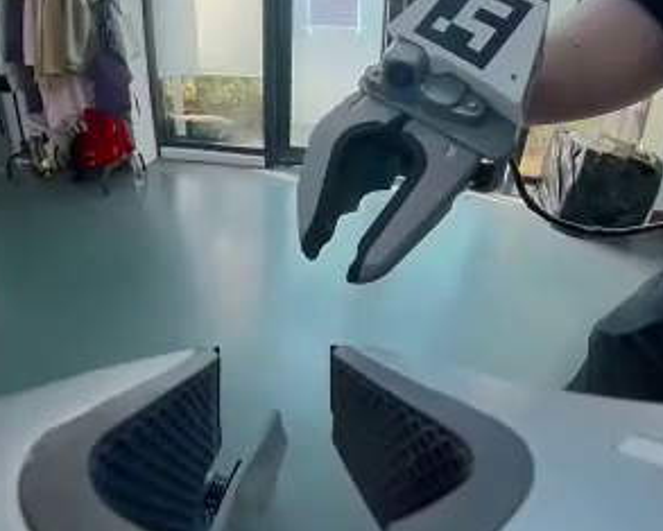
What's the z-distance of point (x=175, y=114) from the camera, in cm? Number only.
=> 199.6
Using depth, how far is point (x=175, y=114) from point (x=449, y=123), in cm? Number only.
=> 232.6
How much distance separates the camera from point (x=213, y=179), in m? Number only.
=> 1.865
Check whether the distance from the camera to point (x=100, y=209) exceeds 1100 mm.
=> Yes
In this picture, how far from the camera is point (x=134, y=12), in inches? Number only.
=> 55.4
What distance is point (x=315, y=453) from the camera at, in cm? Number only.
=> 87.2
